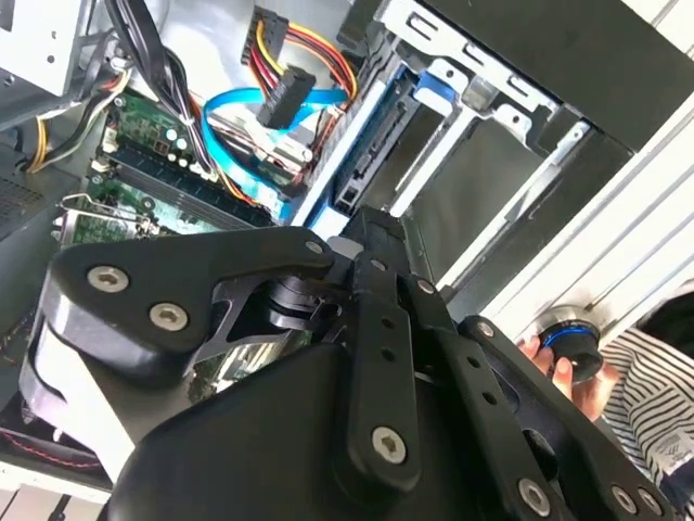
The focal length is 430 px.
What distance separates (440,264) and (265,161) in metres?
0.14

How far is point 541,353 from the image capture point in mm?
434

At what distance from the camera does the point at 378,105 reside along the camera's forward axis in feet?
0.66

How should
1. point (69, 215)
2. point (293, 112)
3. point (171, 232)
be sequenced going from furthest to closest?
1. point (171, 232)
2. point (69, 215)
3. point (293, 112)

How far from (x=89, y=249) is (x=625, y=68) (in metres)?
0.19

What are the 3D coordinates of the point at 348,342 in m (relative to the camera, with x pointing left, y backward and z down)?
(-0.001, -0.087, 0.017)

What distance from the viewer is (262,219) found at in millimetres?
352

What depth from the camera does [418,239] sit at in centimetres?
33.2

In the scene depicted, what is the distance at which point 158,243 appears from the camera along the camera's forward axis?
0.09 metres

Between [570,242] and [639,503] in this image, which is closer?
[639,503]

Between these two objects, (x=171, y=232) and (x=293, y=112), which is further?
(x=171, y=232)

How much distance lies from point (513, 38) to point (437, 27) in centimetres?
2.8

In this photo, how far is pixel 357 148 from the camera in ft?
0.69

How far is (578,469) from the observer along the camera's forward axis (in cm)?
8.7

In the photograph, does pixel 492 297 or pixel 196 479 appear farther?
pixel 492 297

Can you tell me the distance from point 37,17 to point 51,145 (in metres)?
0.21

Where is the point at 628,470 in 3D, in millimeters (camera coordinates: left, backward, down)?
(-58, -88, 44)

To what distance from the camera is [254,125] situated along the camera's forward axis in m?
0.28

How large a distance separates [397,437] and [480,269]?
0.16 metres

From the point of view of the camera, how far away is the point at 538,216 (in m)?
0.19

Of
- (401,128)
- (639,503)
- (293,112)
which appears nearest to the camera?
(639,503)

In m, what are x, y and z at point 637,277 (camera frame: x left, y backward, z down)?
(-0.290, -0.423, 0.019)
